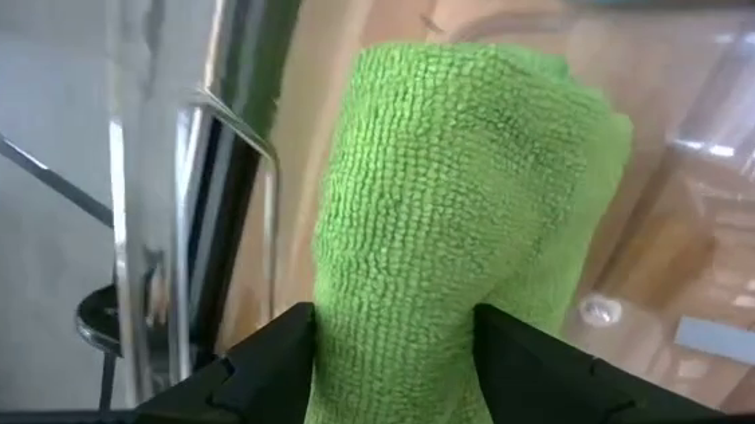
the rolled towel at <459, 230> from gripper fingertips (centimeters) = 3.2
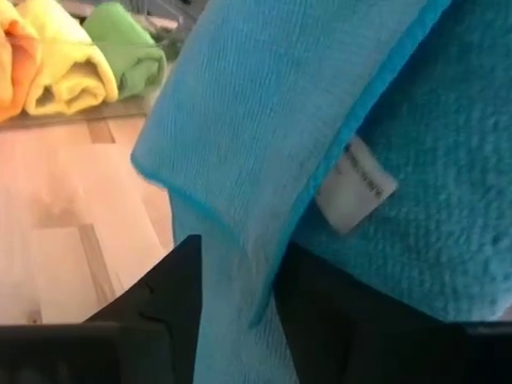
the label at <354, 184> from gripper fingertips (centimeters) = 3.9
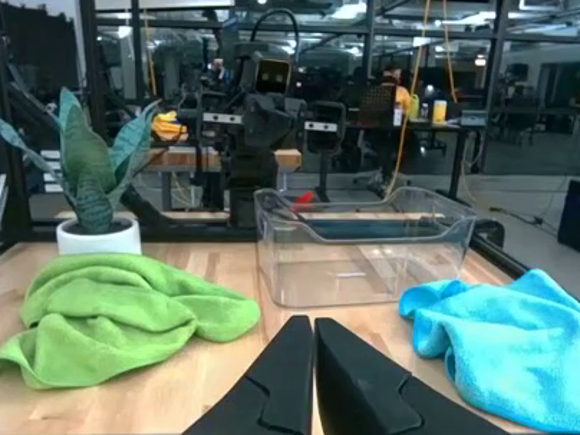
the blue towel at <534, 342> from gripper fingertips (centimeters) = 40.0
